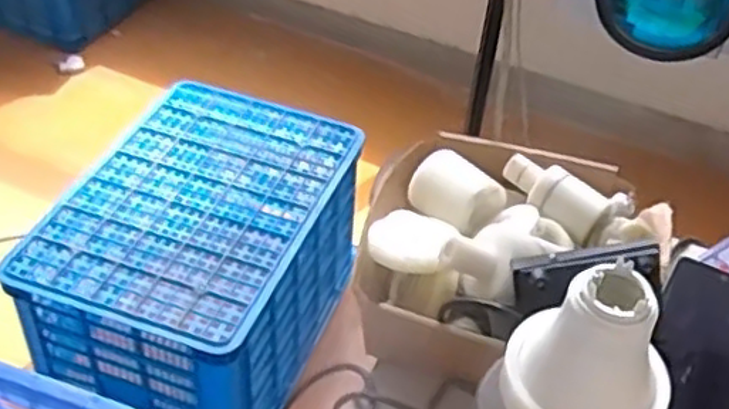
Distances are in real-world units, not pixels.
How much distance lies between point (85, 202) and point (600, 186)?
1009 millimetres

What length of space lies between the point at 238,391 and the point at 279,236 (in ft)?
0.872

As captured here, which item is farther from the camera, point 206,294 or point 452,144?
point 206,294

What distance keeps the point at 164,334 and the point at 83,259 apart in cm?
21.1

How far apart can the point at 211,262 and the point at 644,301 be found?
45.73 inches

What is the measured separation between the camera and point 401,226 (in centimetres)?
63.5

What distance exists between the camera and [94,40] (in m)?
2.704

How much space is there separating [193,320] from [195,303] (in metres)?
0.038

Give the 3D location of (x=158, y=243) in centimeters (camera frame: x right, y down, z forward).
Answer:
(-34.5, 6.5, 141.2)

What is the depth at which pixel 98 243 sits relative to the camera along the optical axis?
1.397m

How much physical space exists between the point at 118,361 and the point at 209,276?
20.9cm

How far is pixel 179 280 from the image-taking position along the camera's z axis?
4.444ft

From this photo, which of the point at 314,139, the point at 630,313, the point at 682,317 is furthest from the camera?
the point at 314,139

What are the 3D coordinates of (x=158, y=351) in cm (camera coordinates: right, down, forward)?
(-32.1, 23.0, 131.7)

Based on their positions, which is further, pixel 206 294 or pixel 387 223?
pixel 206 294

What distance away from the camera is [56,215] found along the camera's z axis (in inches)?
55.64

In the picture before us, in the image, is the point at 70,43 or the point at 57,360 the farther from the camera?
the point at 70,43

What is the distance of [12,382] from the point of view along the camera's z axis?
1130 mm

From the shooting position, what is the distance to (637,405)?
30.6cm

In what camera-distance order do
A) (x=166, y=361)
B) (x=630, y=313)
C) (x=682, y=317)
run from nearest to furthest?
(x=630, y=313) → (x=682, y=317) → (x=166, y=361)

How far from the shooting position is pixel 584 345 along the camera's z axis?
294mm

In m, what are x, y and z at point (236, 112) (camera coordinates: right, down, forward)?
(-0.263, -0.189, 1.722)

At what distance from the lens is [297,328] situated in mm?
1594
